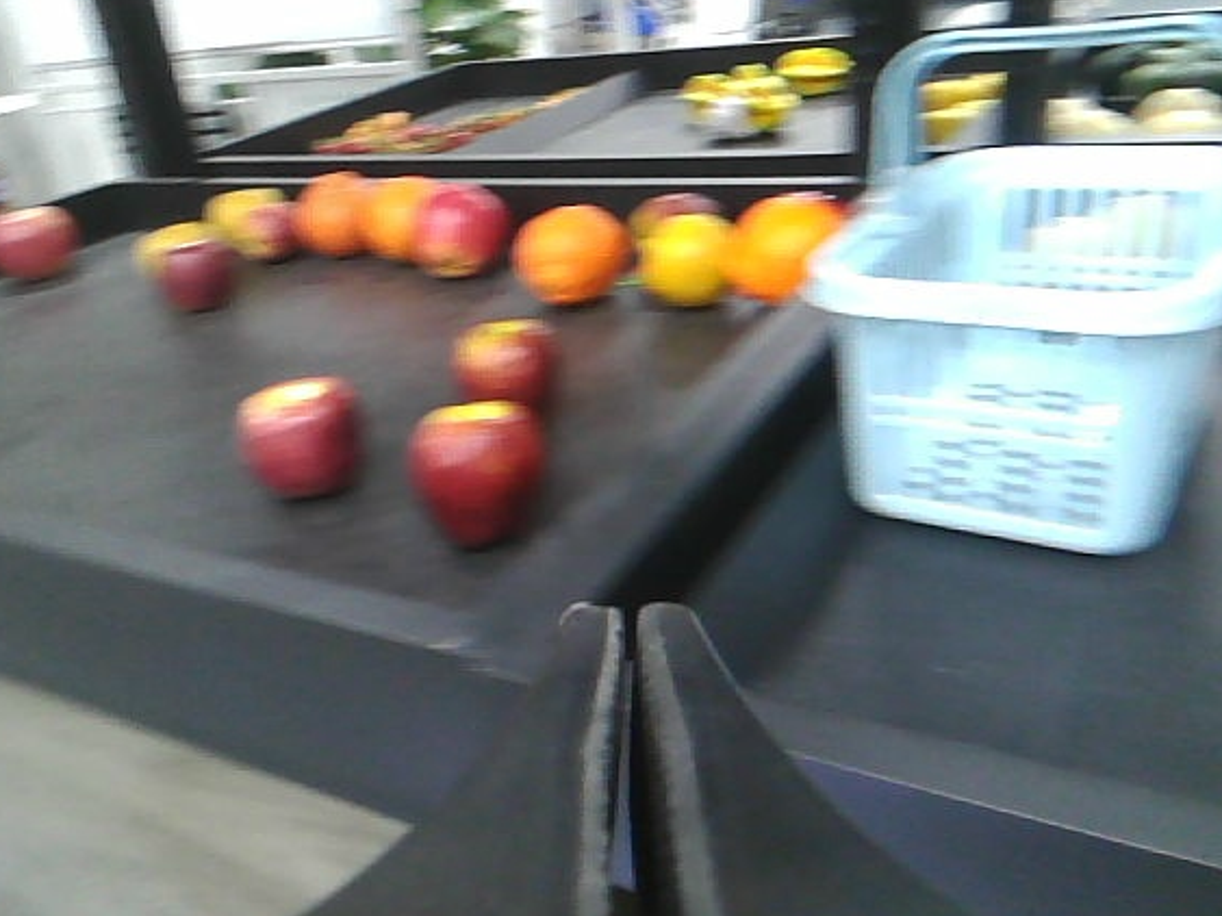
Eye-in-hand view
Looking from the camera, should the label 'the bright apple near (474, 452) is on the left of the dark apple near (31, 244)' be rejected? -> yes
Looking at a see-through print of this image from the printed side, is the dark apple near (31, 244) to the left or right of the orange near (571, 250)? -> left
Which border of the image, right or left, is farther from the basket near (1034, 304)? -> left
